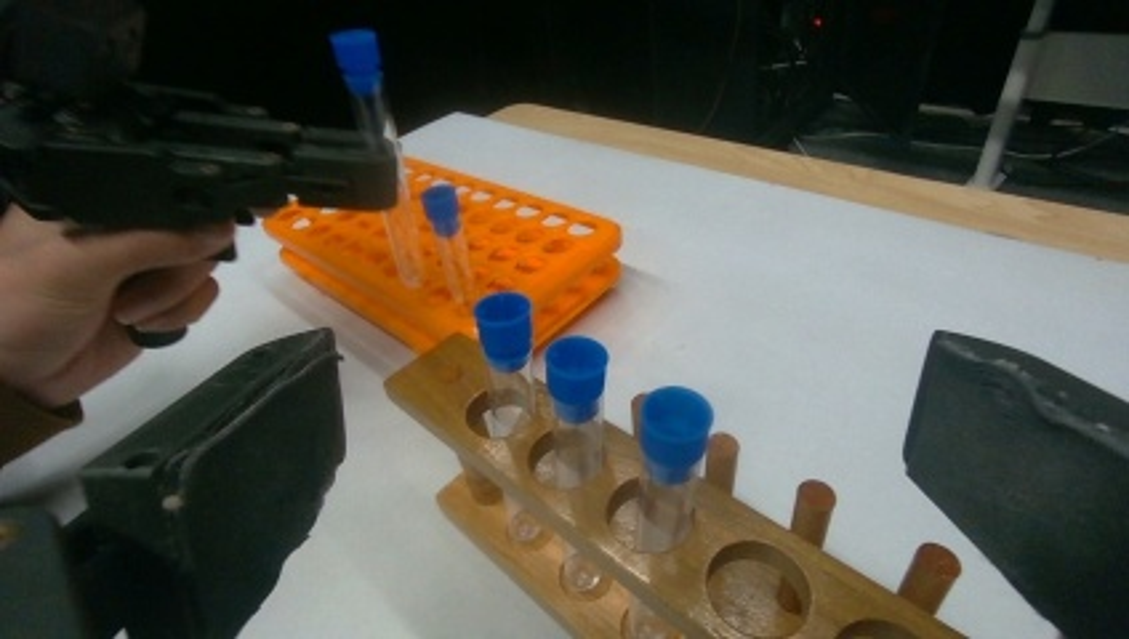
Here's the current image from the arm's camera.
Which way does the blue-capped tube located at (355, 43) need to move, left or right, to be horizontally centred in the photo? right
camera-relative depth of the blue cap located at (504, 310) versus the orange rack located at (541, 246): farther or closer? closer
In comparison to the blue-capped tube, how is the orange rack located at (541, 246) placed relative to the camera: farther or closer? farther
